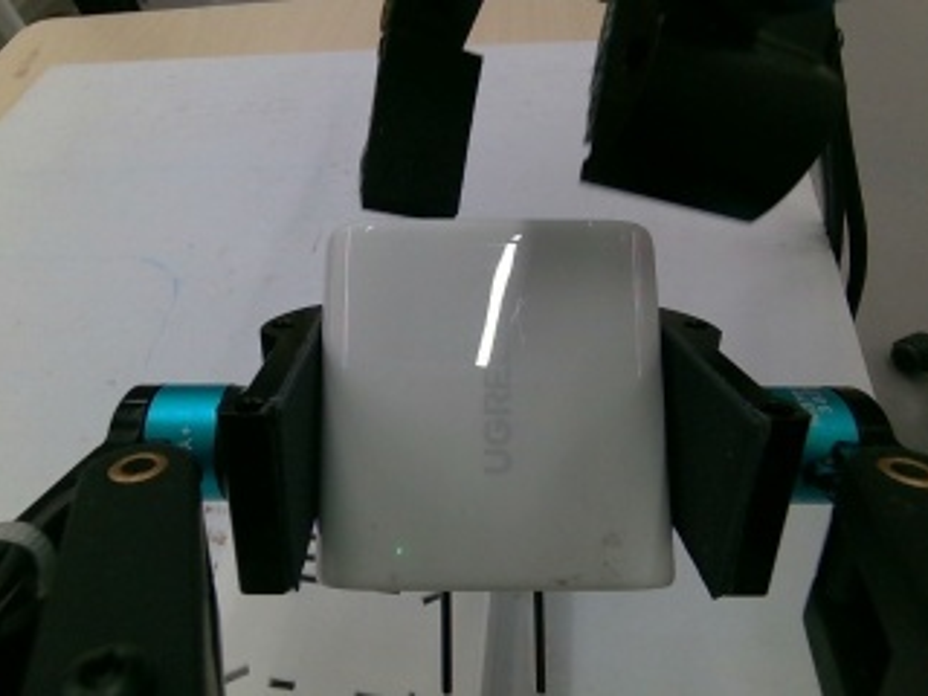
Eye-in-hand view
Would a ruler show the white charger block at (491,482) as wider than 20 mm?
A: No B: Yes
B: Yes
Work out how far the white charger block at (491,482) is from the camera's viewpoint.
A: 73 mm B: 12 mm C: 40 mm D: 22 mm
A: 73 mm
